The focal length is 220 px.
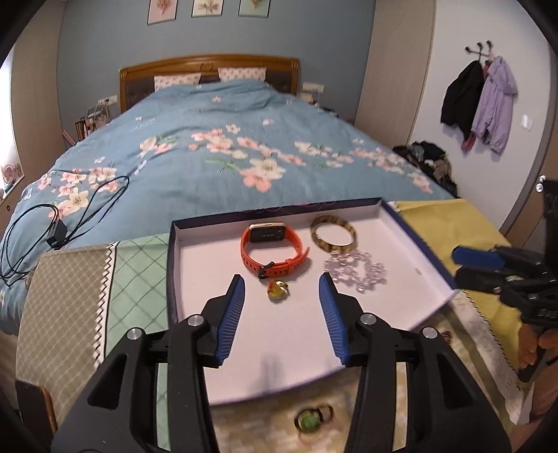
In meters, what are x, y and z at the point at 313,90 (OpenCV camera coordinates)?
(0.360, -1.478, 2.025)

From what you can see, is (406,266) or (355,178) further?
(355,178)

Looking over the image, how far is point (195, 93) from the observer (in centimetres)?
137.1

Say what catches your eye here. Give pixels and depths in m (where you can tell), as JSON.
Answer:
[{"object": "orange watch", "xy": [270, 247], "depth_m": 0.243}, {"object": "white tray", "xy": [195, 279], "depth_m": 0.199}, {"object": "flowered blue bedspread", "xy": [216, 139], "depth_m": 0.617}, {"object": "yellow ring", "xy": [278, 290]}, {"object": "green ring", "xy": [309, 421]}, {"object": "brown bangle", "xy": [333, 232]}]

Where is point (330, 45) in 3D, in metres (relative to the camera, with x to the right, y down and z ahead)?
(0.529, -1.941, 1.670)

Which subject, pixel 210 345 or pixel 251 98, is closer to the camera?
pixel 210 345

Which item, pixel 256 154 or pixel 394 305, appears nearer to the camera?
pixel 394 305

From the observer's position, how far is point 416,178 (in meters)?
0.711

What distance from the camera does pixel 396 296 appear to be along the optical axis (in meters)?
0.207

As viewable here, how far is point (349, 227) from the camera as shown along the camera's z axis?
279 mm

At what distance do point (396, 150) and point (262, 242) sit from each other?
177.4 cm

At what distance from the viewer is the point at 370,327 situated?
0.228 feet

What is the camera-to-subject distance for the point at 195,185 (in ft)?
1.363

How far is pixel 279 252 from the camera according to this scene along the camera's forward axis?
239mm

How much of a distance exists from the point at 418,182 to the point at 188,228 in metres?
0.785

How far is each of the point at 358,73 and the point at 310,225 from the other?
261.1 centimetres

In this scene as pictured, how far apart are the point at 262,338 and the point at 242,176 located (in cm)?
36.6

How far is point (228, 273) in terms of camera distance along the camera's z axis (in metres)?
0.210
